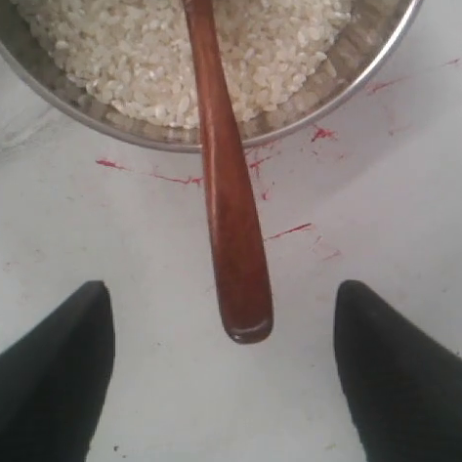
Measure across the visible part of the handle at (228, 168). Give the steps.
True size ≈ 1.3 cm
Edges: (204, 172), (246, 166)
Size in pixels = sqrt((246 - 204)^2 + (172 - 166)^2) = 42 px
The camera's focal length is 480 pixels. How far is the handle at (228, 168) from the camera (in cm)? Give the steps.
Depth = focal length * true size / size in pixels = 480 * 1.3 / 42 = 14.9 cm
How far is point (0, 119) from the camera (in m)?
0.211
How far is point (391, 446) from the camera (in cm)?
7.7
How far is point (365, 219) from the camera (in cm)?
22.4
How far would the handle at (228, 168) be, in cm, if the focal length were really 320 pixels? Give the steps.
Depth = focal length * true size / size in pixels = 320 * 1.3 / 42 = 9.9 cm
